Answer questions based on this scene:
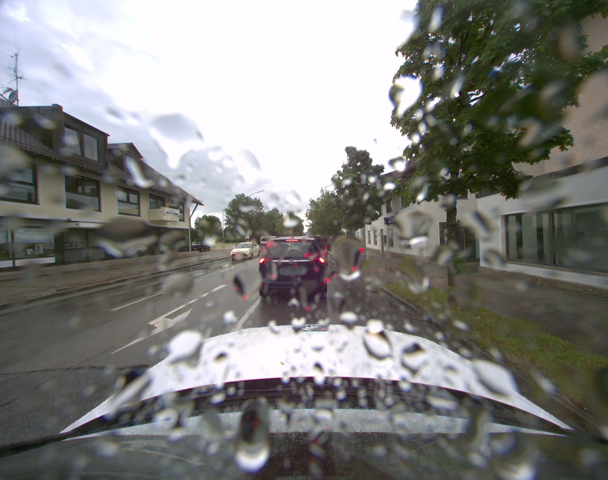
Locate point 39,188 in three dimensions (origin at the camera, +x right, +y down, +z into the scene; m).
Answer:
(-14.58, -2.69, 12.34)

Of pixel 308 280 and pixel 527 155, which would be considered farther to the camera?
pixel 308 280

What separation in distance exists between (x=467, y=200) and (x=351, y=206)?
664cm

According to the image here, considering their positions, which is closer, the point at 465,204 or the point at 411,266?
the point at 411,266

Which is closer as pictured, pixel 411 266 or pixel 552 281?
pixel 552 281

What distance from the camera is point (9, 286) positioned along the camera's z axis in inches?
338

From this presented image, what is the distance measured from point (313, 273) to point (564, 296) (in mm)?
5654

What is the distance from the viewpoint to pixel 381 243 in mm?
22603

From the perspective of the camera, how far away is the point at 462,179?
16.0ft

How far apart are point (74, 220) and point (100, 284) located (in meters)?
8.57

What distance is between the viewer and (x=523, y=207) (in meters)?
6.80

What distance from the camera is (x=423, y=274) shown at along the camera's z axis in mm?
9193

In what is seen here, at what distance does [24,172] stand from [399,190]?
59.9 feet

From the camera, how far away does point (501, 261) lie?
303 inches

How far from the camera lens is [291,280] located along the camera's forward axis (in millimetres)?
5419

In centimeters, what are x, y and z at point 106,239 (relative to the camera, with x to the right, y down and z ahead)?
(-1439, 3, 1626)

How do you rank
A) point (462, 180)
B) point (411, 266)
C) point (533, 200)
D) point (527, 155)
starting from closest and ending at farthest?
point (527, 155), point (462, 180), point (533, 200), point (411, 266)

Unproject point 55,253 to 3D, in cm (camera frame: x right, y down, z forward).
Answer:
(-1442, 83, 1298)

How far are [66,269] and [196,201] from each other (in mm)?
15841

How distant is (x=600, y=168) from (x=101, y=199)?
23.5 meters

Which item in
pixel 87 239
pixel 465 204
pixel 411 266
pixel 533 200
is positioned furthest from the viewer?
pixel 87 239

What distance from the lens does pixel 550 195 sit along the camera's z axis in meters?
6.02

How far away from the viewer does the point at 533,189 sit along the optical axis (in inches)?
255
